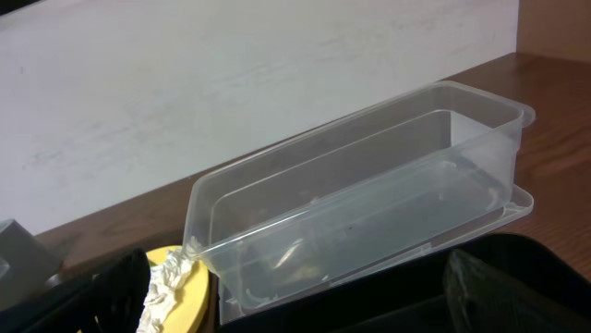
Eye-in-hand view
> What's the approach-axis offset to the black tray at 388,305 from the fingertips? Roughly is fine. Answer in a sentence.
Counting only the direction the gripper points, the black tray at 388,305 is ahead of the jaw tips by 0.11 m.
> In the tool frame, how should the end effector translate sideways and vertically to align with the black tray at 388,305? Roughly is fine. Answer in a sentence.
To center the black tray at 388,305 on the tool axis, the gripper moves 0.08 m to the right and 0.14 m down.
